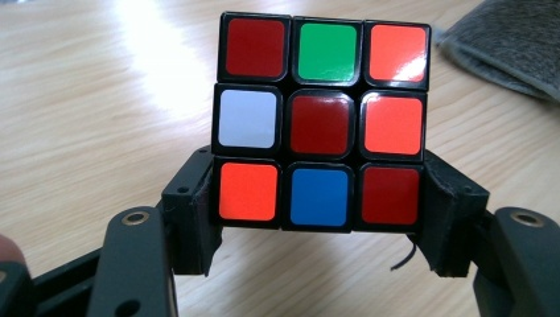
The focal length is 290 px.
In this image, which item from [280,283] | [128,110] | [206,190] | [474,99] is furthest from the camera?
[474,99]

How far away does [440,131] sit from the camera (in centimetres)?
20.5

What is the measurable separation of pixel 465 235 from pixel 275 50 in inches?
2.77

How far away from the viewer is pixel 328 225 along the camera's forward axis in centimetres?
8.2

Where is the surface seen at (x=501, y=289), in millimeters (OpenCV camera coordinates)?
(48, 28, 61)

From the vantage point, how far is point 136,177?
170 mm

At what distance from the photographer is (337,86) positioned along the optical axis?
82 mm

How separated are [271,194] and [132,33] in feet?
0.90

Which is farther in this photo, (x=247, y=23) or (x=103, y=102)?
(x=103, y=102)

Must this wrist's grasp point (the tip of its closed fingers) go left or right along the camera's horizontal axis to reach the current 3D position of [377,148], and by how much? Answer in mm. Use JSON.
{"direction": "right", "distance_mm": 18}

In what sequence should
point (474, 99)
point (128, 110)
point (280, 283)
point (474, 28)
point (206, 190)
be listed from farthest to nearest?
1. point (474, 28)
2. point (474, 99)
3. point (128, 110)
4. point (280, 283)
5. point (206, 190)

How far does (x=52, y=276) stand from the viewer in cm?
6.1

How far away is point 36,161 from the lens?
17.5 cm

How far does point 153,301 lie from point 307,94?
61 mm

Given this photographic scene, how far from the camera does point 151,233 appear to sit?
65 millimetres

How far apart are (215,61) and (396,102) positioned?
0.20 m

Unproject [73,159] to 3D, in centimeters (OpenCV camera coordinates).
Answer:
(-12.9, 0.0, 17.7)

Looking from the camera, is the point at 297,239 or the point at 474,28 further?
the point at 474,28

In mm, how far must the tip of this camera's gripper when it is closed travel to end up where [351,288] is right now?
62

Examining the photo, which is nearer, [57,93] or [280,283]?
[280,283]

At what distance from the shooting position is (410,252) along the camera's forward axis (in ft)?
0.48

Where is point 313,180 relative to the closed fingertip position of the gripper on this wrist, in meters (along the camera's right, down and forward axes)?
(0.000, -0.001, -0.032)

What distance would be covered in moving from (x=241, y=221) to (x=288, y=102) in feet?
0.12

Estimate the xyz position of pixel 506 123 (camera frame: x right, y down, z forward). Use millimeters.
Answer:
(170, -26, 213)

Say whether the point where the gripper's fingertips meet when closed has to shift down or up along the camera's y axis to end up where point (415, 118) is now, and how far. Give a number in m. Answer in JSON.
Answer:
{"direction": "up", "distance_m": 0.019}

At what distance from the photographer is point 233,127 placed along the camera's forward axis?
8.3cm
